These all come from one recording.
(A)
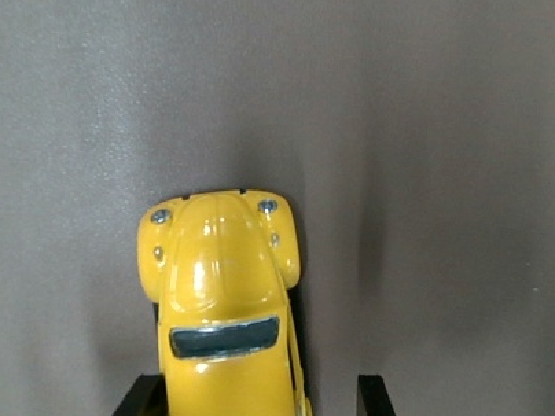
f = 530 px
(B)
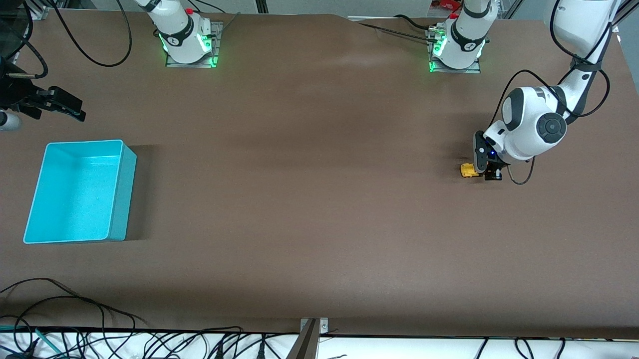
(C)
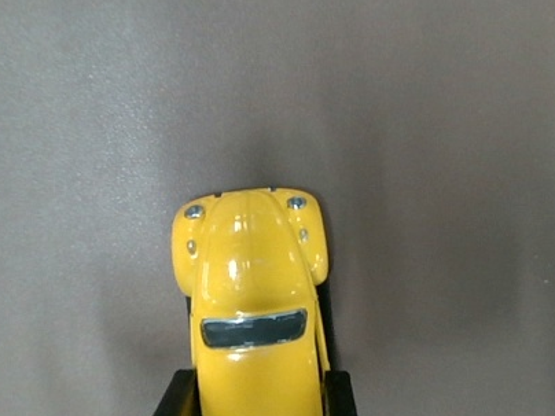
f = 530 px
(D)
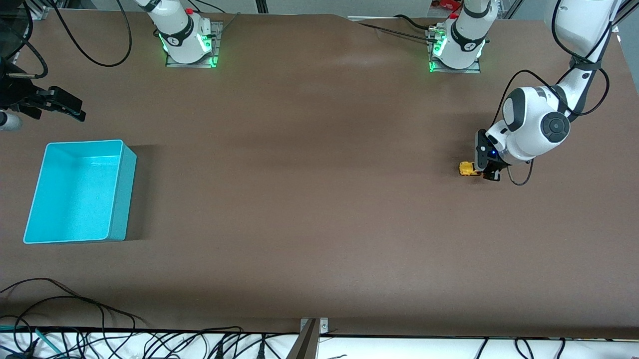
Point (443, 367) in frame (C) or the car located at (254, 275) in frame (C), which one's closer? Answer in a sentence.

Depth-wise, of the car located at (254, 275) in frame (C) and point (443, 367) in frame (C), the nearer is the car located at (254, 275) in frame (C).

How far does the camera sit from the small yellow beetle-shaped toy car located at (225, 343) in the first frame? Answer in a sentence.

Seen from the camera, the small yellow beetle-shaped toy car located at (225, 343) in the first frame lies at a depth of 14.5 cm.

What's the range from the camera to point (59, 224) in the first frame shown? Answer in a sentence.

The distance between the lens and point (59, 224) in the first frame shown is 16.8 cm.

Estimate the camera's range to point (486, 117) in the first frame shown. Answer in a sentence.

The camera sees point (486, 117) in the first frame shown at a depth of 17.5 cm.

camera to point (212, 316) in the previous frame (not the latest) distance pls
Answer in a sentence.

From the lens, point (212, 316) in the previous frame (not the latest) is about 15.2 cm away.

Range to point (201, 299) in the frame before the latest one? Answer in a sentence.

From the lens, point (201, 299) in the frame before the latest one is about 15.4 cm away.

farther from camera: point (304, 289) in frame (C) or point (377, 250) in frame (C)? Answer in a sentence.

Of point (304, 289) in frame (C) and point (377, 250) in frame (C), the more distant from the viewpoint is point (377, 250) in frame (C).

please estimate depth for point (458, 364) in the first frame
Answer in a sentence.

Point (458, 364) in the first frame appears at a camera distance of 18.6 cm.

